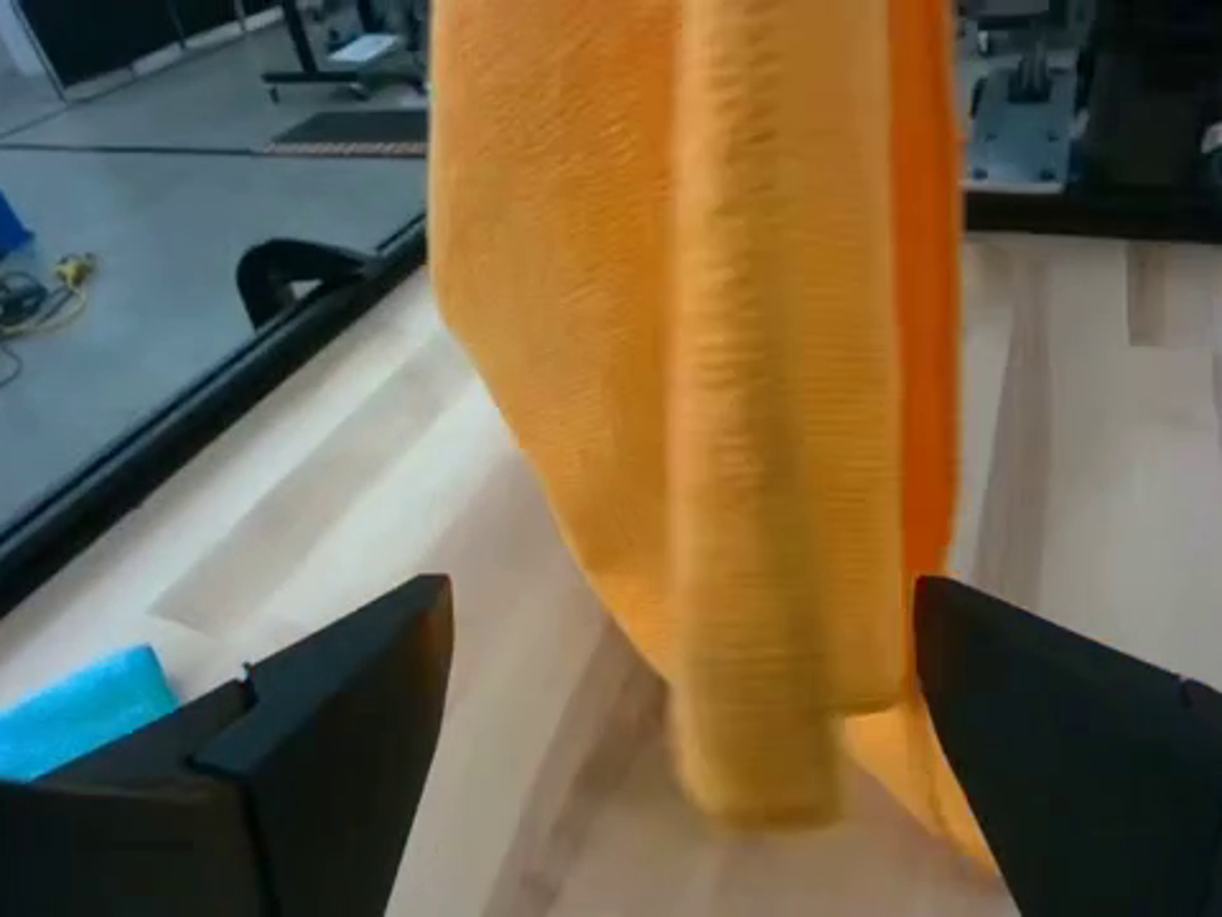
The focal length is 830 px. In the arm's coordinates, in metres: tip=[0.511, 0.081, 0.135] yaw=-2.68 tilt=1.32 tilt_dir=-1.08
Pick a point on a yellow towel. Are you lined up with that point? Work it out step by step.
Yellow towel: at (693, 263)
Spot straight below the gripper: (684, 609)
Gap right in the image: about 0.004 m
Gap up in the image: about 0.018 m
Image right, in the arm's axes = (cos(yaw), sin(yaw)) = (cos(-2.68), sin(-2.68)) = (-0.895, -0.445)
Image up, in the arm's axes = (-sin(yaw), cos(yaw)) = (0.445, -0.895)
Move = gap right * image right + gap up * image up = 0.004 * (-0.895, -0.445) + 0.018 * (0.445, -0.895) = (0.004, -0.018) m
Target = tip + move = (0.511, 0.081) + (0.004, -0.018) = (0.515, 0.063) m
Distance to move = sqrt(0.004^2 + (-0.018)^2) = 0.018 m
Lined up (within 0.02 m)? 0.018 < 0.02, so yes
